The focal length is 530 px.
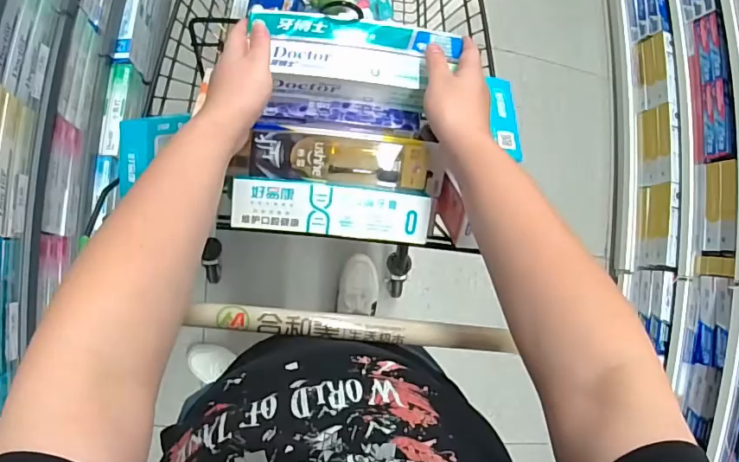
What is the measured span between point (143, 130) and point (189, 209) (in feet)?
0.796

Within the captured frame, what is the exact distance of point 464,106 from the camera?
0.477 meters

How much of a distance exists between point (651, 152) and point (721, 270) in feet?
1.454

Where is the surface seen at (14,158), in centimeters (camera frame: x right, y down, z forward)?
(-58.2, -15.3, 74.4)

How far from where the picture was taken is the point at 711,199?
1.225 metres

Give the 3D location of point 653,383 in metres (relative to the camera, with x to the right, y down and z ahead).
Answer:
(0.190, 0.090, 0.304)

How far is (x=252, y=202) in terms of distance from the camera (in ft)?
1.820

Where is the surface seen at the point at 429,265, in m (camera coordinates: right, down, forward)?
(0.163, 0.091, 1.442)

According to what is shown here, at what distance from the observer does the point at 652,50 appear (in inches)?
56.88

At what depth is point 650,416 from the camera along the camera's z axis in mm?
284

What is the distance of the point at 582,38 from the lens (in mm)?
1682

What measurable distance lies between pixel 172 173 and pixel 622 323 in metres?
0.333

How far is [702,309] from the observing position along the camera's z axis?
47.71 inches

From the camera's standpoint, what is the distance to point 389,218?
575 mm

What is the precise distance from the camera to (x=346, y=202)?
56.7 cm

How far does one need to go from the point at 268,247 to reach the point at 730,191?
1252mm

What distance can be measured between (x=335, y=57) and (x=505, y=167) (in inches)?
8.42
